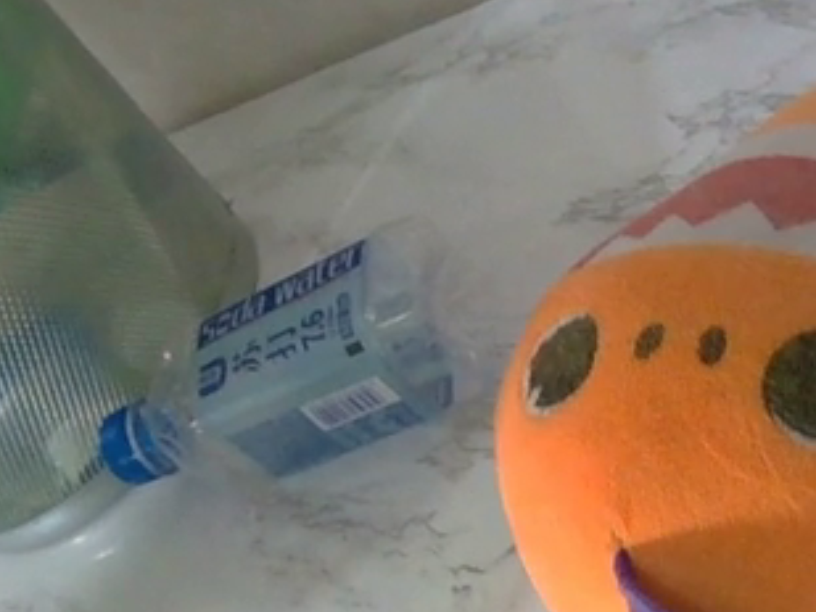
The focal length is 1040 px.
Q1. Give your best guess for how wide the bottle near (312, 370) is. Reply in plain English.
A1. Best guess: 6.5 centimeters.

Q2. Work out how far the bottle near (312, 370) is from the camera's viewpoint. Reply in plain English.
A2. Roughly 34.3 centimeters.

